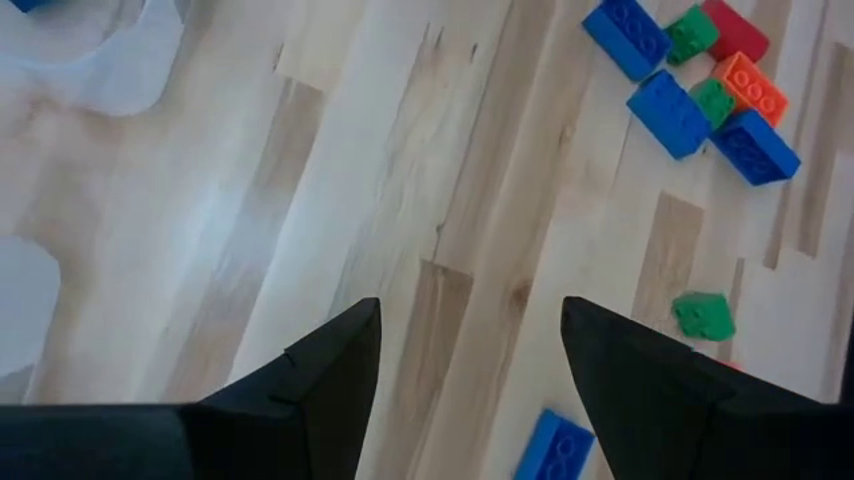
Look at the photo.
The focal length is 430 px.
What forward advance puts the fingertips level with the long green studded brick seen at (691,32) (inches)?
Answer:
10.6 inches
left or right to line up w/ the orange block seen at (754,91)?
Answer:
right
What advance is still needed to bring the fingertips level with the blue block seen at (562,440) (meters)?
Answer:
0.126 meters
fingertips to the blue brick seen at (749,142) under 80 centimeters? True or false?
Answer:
true
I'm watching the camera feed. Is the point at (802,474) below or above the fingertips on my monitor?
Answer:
below
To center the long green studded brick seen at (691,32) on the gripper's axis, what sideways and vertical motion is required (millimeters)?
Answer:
right by 190 millimeters and up by 96 millimeters
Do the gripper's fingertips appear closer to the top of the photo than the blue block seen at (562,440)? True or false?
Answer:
true
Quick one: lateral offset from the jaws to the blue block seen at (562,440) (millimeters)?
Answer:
right by 76 millimeters
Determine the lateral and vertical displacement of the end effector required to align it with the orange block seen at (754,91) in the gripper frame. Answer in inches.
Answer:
right by 10.1 inches and up by 2.1 inches
